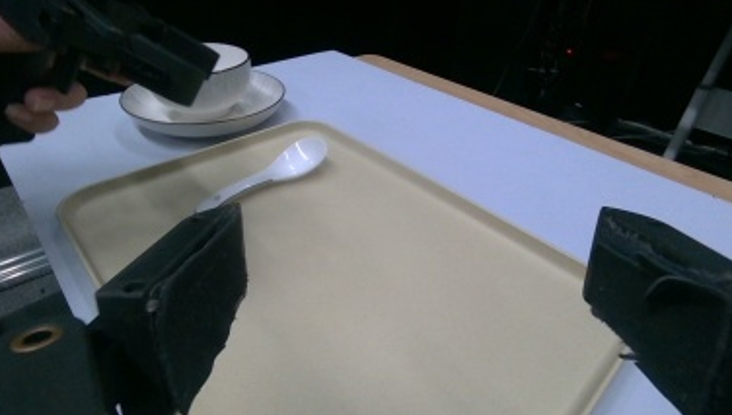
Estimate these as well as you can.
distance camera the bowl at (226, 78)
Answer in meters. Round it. About 0.45 m.
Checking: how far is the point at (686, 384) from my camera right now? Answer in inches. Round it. About 3 in.
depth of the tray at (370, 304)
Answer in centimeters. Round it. About 28 cm.
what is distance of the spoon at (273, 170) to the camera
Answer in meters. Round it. About 0.40 m.
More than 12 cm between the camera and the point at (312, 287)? Yep.
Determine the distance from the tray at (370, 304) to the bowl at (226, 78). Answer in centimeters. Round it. About 30 cm.
